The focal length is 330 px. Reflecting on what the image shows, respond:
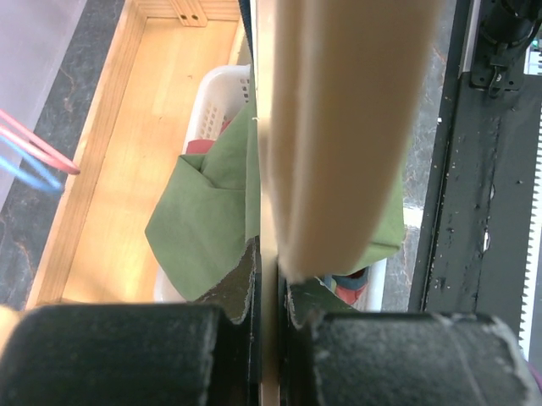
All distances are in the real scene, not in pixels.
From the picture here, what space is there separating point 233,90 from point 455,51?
14.24 inches

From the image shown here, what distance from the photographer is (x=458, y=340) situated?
0.032m

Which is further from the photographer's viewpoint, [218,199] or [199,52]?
[199,52]

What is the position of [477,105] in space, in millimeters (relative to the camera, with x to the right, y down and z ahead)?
(302, -149, 494)

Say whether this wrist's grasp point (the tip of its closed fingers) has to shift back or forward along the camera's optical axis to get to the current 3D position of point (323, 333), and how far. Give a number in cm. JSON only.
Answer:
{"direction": "back", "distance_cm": 11.6}

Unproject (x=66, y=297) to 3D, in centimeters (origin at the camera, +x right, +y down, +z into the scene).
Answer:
(-33.6, 14.9, 52.6)

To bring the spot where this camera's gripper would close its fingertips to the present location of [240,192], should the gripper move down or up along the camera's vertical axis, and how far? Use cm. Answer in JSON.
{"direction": "up", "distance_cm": 3.0}

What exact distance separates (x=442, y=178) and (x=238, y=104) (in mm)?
327

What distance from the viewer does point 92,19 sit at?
66.0 centimetres

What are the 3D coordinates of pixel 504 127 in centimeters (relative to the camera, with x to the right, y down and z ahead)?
(33.3, -11.2, 47.9)

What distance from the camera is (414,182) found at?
48.6 centimetres

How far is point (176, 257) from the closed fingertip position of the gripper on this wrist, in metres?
0.244

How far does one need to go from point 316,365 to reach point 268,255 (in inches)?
3.26

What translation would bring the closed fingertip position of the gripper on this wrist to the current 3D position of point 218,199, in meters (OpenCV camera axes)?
(-0.052, -0.023, 0.165)

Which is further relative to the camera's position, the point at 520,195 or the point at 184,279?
the point at 520,195

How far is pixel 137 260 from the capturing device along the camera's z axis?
0.521 m

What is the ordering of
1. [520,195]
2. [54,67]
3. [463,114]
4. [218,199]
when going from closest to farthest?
[218,199]
[520,195]
[463,114]
[54,67]

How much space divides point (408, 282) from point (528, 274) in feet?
0.501

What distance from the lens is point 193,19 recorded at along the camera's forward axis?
589mm

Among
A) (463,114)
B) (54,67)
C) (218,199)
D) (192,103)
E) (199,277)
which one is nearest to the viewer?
(218,199)

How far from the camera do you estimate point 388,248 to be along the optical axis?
333mm

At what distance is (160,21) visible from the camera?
621 mm

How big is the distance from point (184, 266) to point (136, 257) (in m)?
0.201

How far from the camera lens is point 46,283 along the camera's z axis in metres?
0.498

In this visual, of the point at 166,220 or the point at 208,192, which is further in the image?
the point at 166,220

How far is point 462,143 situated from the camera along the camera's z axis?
1.592ft

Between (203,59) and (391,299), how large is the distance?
50.0 cm
